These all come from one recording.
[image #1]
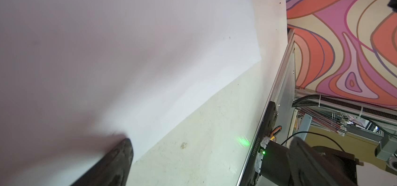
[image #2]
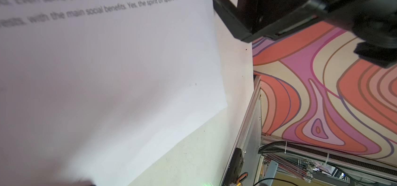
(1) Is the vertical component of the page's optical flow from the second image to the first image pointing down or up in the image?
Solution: up
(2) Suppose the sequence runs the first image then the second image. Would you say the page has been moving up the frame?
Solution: no
